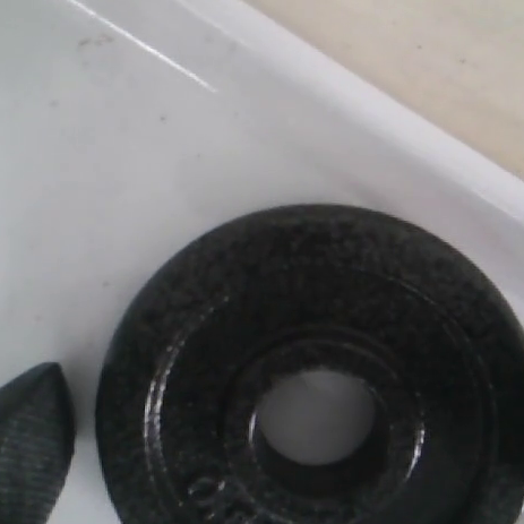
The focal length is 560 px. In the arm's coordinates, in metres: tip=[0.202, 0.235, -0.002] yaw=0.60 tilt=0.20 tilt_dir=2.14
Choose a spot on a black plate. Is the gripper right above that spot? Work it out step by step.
Black plate: pixel (217, 341)
Going straight down, the gripper lands at: (300, 403)
Gap right in the picture ~ -0.016 m
Gap up in the picture ~ 0.017 m
Picture right, in the arm's axes = (cos(yaw), sin(yaw)) = (cos(0.60), sin(0.60)) = (0.825, 0.565)
Picture up, in the arm's axes = (-sin(yaw), cos(yaw)) = (-0.565, 0.825)
Move = gap right * picture right + gap up * picture up = -0.016 * (0.825, 0.565) + 0.017 * (-0.565, 0.825) = (-0.023, 0.005) m
Goal = tip + move = (0.202, 0.235) + (-0.023, 0.005) = (0.179, 0.240) m
Distance to move = sqrt((-0.023)**2 + 0.005**2) = 0.024 m
Lined up (within 0.02 m)? 0.024 >= 0.02, so no
